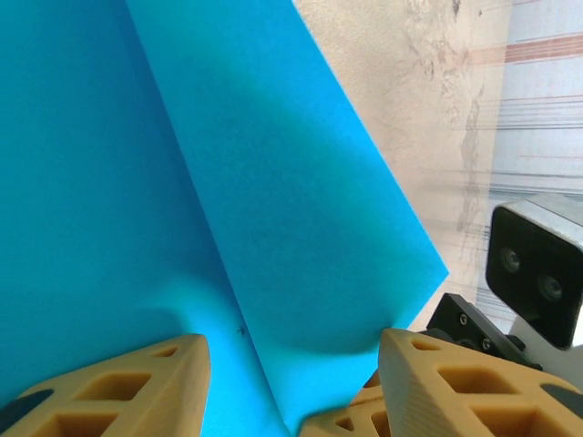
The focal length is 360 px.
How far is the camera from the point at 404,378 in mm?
75

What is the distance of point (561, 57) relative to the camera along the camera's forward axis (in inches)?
20.41

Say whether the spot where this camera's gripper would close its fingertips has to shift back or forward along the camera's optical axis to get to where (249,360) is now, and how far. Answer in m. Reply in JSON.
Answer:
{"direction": "forward", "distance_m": 0.020}

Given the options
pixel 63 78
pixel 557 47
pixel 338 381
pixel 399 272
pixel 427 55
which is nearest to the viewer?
pixel 63 78

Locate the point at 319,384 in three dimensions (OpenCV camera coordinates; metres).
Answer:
(0.010, 0.054, 0.112)

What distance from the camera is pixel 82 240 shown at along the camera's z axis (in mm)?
72

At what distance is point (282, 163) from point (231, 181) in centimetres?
1.2

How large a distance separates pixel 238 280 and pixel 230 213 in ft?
0.064

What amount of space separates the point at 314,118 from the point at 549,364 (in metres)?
0.137

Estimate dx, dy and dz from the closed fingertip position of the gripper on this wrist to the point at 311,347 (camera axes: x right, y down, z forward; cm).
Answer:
(0.6, 0.3, 0.8)

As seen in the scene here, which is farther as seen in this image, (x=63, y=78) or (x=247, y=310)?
(x=247, y=310)

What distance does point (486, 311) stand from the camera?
2.091ft

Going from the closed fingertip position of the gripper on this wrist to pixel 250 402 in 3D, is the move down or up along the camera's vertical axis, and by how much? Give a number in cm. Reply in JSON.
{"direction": "down", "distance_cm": 2.8}

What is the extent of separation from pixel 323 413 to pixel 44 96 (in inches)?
4.85

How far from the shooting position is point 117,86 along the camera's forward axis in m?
0.073

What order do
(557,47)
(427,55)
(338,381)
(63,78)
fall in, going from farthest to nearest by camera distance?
(557,47) → (427,55) → (338,381) → (63,78)

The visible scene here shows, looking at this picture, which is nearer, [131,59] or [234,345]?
[131,59]

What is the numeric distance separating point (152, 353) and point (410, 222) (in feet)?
0.219

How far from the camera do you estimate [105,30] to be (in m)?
0.070

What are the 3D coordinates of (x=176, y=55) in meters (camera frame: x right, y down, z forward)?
(-0.022, -0.032, 0.070)

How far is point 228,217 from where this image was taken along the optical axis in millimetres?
85

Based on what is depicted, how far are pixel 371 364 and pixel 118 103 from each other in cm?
9.7

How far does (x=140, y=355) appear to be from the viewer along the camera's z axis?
7.8 centimetres

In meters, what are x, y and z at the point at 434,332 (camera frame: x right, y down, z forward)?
(0.068, 0.054, 0.165)

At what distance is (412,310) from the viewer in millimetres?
96

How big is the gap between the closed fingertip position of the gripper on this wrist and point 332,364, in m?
0.020

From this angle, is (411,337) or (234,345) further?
(234,345)
